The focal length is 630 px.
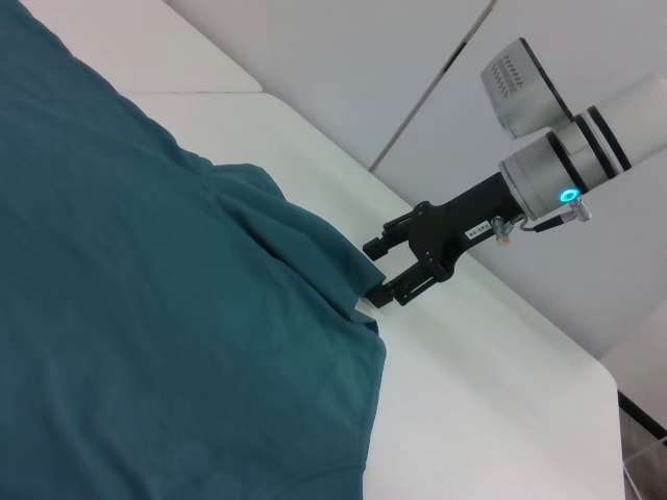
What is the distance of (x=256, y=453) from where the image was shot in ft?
1.135

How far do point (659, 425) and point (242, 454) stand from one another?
2330 millimetres

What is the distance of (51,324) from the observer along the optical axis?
13.04 inches

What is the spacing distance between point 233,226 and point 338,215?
0.596ft

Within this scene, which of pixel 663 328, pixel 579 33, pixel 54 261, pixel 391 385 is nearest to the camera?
pixel 54 261

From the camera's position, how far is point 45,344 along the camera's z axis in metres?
0.320

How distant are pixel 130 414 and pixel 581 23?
0.633 m

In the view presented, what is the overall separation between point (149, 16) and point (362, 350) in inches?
22.05

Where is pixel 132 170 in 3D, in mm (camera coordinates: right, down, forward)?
(-150, -64, 493)

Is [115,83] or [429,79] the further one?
[429,79]

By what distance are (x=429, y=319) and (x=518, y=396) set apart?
0.105m

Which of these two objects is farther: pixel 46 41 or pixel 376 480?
pixel 46 41

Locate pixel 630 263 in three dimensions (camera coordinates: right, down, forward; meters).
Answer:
(0.354, 0.012, 0.748)

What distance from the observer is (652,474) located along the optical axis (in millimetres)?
2124

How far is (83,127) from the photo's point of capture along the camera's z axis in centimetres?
50.1

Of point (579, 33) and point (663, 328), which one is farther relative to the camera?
point (663, 328)

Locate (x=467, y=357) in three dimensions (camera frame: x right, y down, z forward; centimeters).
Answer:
(13.0, 9.7, 58.6)

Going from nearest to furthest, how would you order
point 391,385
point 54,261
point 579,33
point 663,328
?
point 54,261 → point 391,385 → point 579,33 → point 663,328

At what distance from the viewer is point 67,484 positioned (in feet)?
0.887

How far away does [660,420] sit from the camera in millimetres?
2246

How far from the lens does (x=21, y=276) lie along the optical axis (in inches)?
13.56

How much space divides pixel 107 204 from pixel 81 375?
0.158m

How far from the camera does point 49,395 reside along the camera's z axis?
0.299 metres
